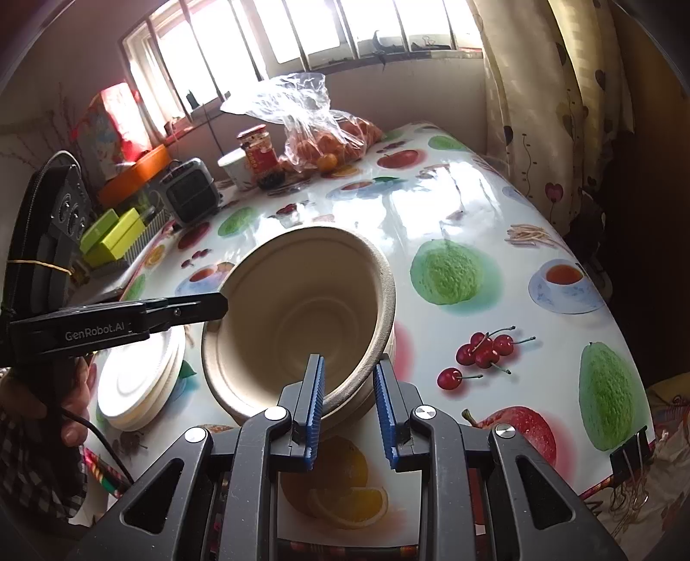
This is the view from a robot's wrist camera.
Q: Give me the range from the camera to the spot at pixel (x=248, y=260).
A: 7.3 inches.
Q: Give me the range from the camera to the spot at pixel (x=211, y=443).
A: 2.6 inches.
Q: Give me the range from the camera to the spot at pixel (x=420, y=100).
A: 22.4 inches.
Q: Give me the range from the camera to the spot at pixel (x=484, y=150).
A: 25.4 inches.
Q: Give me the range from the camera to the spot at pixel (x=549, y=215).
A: 16.1 inches.
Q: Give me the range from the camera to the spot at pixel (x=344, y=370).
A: 6.3 inches.
